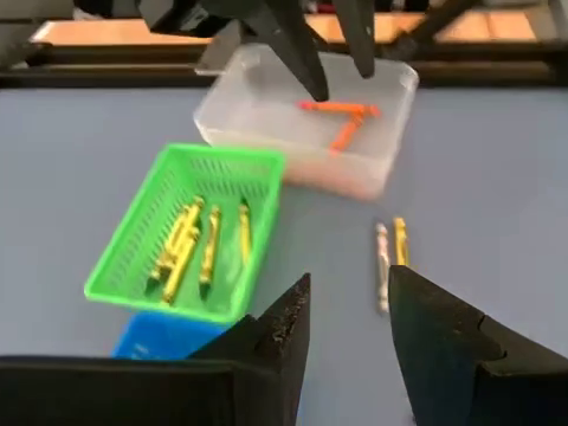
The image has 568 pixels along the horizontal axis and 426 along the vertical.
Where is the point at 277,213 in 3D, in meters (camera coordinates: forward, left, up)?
(0.359, 0.005, -0.001)

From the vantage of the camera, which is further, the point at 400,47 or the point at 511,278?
the point at 400,47

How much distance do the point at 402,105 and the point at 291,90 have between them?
0.442 ft

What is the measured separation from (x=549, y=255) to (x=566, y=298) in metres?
0.039

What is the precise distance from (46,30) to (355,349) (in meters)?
0.666

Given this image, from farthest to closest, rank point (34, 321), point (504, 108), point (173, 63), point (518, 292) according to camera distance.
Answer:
point (173, 63), point (504, 108), point (34, 321), point (518, 292)

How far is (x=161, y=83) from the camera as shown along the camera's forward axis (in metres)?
0.494

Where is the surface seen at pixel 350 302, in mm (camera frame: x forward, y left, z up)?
(300, -53, -71)

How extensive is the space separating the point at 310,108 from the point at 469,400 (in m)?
0.400

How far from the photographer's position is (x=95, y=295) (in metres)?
0.264

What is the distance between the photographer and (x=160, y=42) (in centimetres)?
56.0

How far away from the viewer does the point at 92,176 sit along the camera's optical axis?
0.417m

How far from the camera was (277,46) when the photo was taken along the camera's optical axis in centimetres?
20.2

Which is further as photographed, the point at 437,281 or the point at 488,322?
the point at 437,281

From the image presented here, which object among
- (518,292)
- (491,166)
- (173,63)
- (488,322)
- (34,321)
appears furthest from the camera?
(173,63)

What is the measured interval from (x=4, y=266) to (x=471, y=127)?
47.5 cm

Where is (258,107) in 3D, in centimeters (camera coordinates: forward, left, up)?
(43.9, 2.8, 12.0)

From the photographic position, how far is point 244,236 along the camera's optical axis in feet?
1.112

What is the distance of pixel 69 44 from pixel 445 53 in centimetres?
51.0

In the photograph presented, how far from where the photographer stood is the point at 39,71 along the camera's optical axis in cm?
52.4

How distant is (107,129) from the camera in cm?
46.0

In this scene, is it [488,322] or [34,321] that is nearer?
[488,322]

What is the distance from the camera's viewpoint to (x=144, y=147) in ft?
1.428
